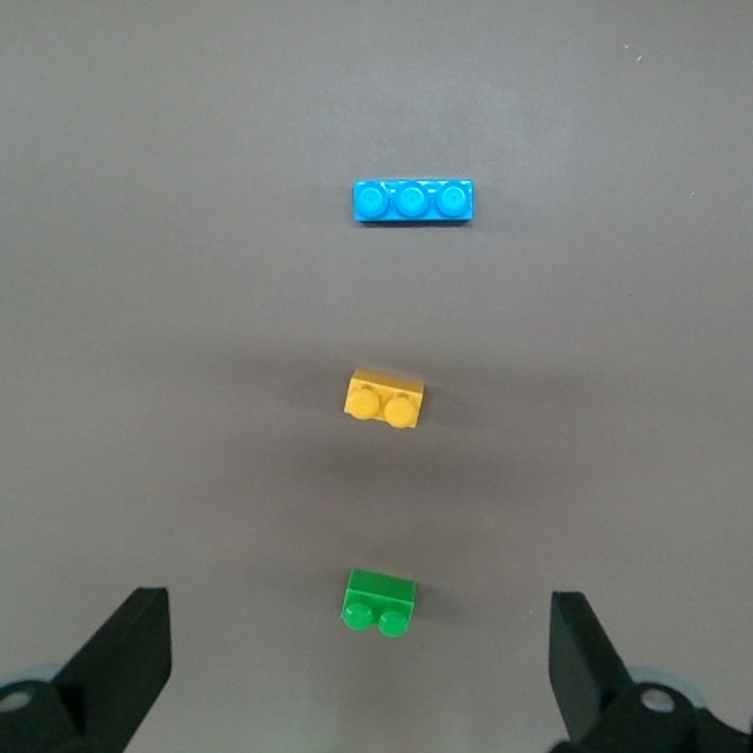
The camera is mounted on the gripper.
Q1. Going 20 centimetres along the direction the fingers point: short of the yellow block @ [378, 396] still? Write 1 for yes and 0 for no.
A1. 1

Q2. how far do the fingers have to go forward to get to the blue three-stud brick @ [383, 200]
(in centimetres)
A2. Approx. 34.8 centimetres

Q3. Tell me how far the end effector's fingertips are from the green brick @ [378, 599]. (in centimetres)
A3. Approx. 44.3 centimetres

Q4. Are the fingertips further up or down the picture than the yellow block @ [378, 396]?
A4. Down

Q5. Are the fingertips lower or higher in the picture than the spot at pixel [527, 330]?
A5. Lower

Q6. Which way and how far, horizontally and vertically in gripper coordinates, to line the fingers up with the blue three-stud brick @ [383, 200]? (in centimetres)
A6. 0.6 centimetres left, 15.6 centimetres up

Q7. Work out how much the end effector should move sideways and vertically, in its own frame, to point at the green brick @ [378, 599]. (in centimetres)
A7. 1.4 centimetres left, 18.9 centimetres down

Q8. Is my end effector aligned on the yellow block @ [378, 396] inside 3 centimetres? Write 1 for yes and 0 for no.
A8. 1

